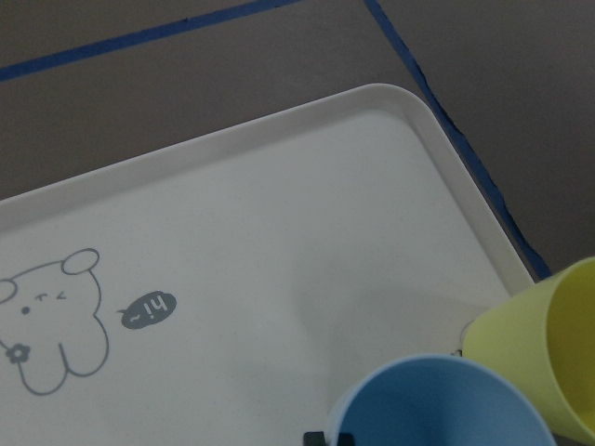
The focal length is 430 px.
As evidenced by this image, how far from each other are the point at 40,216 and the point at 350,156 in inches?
7.16

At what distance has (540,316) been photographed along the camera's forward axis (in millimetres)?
177

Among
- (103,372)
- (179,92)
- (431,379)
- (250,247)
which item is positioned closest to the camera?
(431,379)

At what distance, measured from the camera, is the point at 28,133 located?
25.1 cm

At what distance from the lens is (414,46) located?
1.025ft

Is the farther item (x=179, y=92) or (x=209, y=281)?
(x=179, y=92)

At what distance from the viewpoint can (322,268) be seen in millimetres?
249

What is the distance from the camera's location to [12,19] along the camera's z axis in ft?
0.90

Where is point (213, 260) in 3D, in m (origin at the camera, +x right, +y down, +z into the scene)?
(-0.047, 0.020, 0.241)

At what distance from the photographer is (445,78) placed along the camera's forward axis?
12.10 inches

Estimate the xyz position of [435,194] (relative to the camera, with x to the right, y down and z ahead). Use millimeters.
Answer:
(87, -20, 274)

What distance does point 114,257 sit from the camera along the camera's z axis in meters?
0.23

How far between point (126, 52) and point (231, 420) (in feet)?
0.76

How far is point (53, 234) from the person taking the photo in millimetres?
232

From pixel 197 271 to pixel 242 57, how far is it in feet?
0.49

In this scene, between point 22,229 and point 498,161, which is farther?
point 498,161

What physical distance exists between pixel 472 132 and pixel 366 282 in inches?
5.25

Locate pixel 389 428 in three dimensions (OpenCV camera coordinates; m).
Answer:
(0.045, 0.100, 0.213)

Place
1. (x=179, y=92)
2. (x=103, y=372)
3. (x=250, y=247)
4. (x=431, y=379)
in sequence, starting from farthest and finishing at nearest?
(x=179, y=92) > (x=250, y=247) > (x=103, y=372) > (x=431, y=379)

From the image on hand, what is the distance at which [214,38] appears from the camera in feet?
0.95

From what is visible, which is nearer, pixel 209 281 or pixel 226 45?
pixel 209 281

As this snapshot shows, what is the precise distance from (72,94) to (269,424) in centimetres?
22.3
